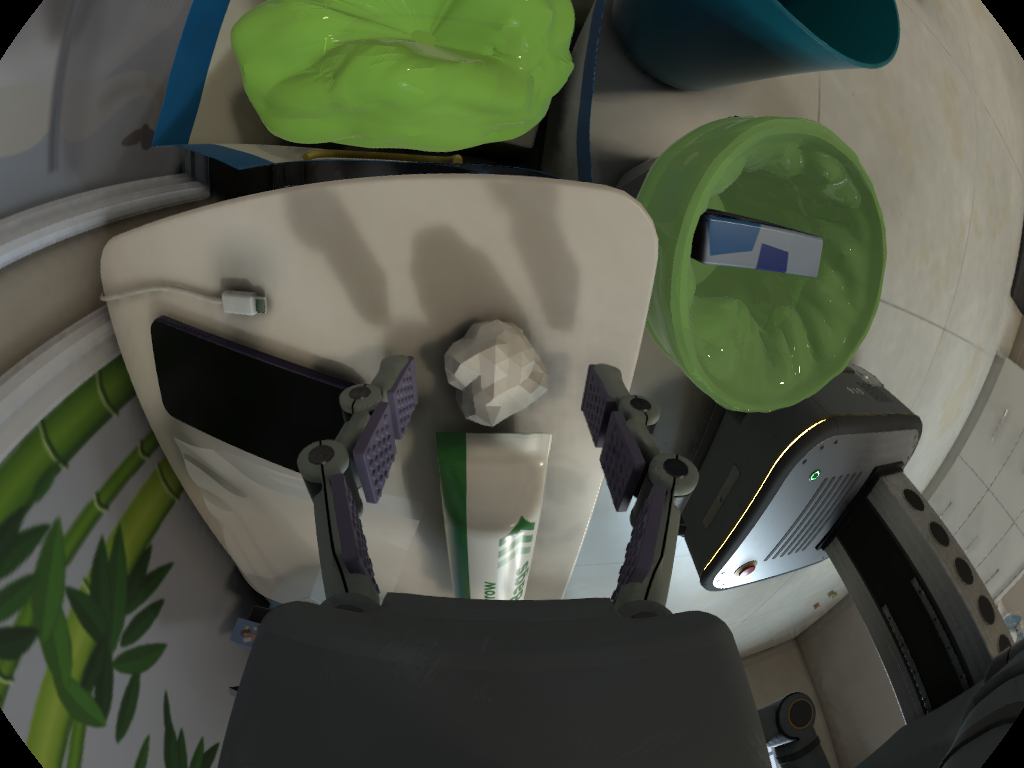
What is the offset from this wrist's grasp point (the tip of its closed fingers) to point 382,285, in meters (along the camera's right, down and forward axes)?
(-0.052, -0.049, 0.008)

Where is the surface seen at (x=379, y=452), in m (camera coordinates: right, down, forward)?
(-0.041, 0.021, 0.106)

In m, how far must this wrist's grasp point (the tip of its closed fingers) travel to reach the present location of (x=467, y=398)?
0.017

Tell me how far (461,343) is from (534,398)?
37mm

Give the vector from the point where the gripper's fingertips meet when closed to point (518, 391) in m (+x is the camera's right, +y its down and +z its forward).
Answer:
(0.007, -0.003, 0.003)

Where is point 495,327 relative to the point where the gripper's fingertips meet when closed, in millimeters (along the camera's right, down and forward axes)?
(-2, -28, 2)

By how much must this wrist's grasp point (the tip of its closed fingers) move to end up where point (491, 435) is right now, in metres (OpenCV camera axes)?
(-0.004, 0.016, 0.020)

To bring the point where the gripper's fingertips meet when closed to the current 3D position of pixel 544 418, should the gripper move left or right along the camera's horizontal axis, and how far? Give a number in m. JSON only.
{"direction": "right", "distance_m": 0.021}

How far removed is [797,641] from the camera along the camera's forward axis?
74.37 inches

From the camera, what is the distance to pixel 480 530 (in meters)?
0.152

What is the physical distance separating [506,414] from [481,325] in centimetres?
3.7

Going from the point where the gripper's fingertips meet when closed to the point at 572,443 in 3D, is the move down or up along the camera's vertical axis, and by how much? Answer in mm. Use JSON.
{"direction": "down", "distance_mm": 26}

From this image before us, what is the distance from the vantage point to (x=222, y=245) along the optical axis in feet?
0.429

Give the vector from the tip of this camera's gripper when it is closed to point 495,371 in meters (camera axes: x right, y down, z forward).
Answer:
(-0.002, -0.011, -0.005)

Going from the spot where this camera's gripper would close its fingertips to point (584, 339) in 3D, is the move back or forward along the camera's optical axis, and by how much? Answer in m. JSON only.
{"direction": "forward", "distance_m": 0.023}

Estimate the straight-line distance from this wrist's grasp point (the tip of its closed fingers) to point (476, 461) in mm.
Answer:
41

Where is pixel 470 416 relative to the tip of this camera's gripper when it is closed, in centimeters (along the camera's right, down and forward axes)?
(-1.3, 0.7, 1.2)

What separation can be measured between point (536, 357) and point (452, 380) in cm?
3.6

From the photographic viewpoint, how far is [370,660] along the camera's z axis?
0.118ft

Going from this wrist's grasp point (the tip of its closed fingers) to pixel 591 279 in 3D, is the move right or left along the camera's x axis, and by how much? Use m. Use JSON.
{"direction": "right", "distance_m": 0.038}
